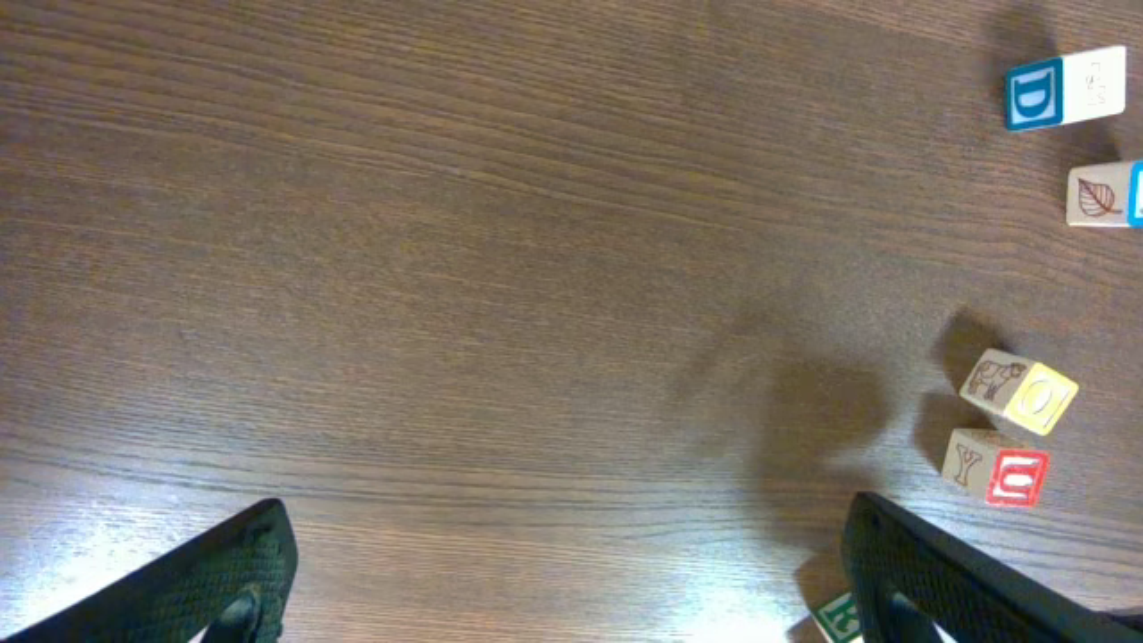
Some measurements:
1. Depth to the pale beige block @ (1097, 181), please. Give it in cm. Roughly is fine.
29
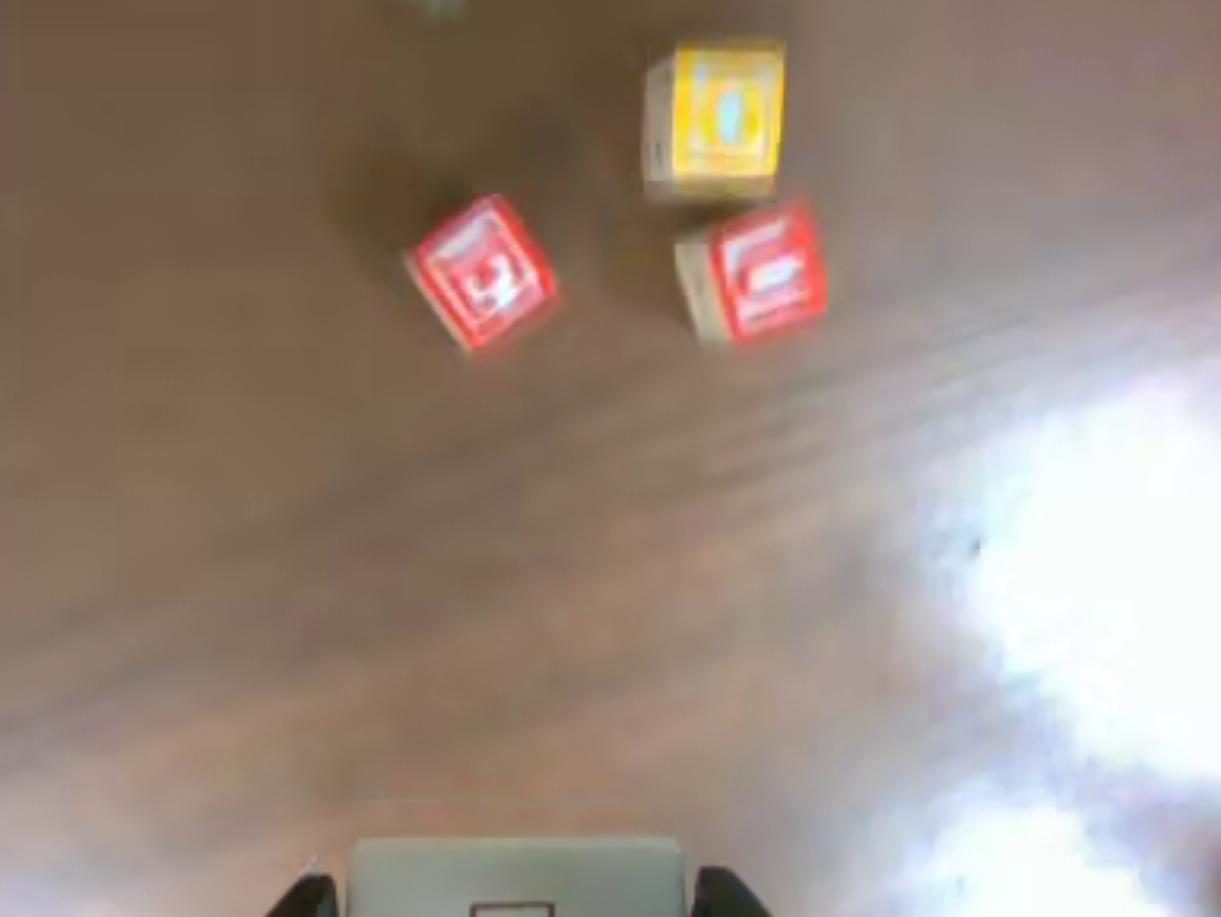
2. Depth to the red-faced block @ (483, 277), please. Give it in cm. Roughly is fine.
27
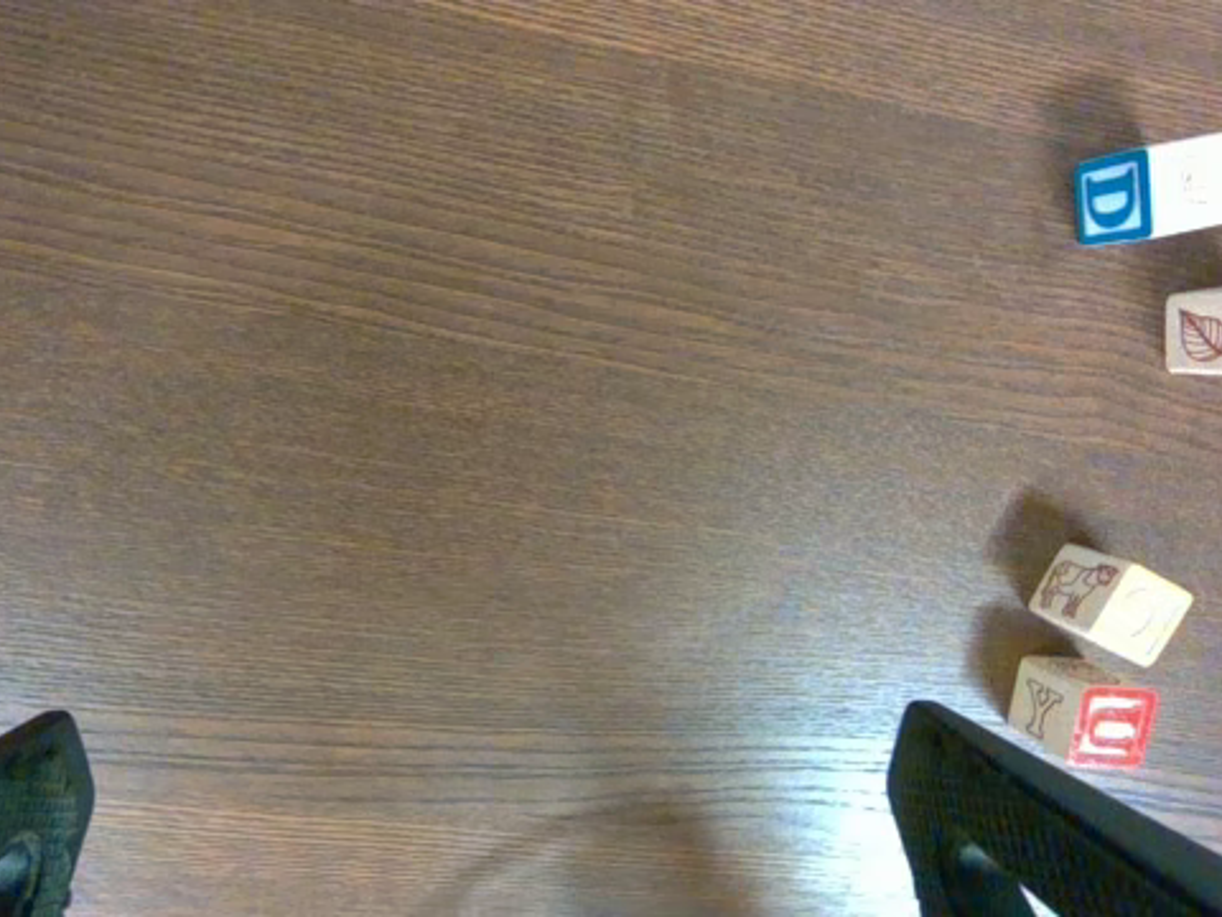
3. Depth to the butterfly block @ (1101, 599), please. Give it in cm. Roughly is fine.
29
